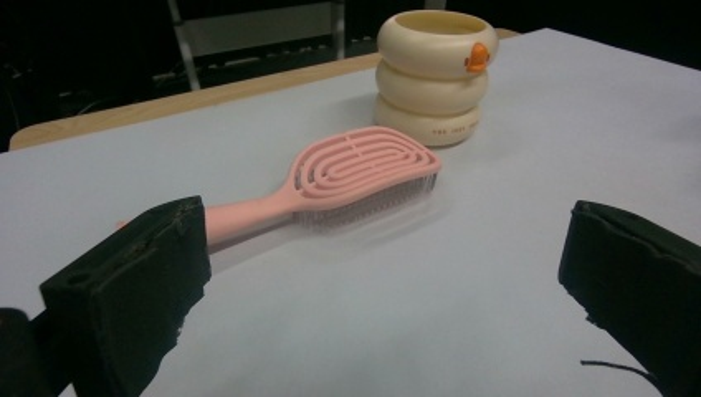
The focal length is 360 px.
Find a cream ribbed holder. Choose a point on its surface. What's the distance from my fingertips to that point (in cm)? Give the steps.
Where the fingertips would meet: pixel (381, 222), depth ≈ 11.4 cm
Cream ribbed holder: pixel (437, 43), depth ≈ 27.6 cm
Forward = object depth - fingertip depth = 27.6 - 11.4 = 16.2 cm
Right of the fingertips ≈ 5.7 cm
Down from the fingertips ≈ -12.7 cm
Total distance = √(forward² + right² + down²) = √(16.2² + 5.7² + (-12.7)²) = 21.4 cm
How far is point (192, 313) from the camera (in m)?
0.201
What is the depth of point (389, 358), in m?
0.184
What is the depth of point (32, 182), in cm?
28.7
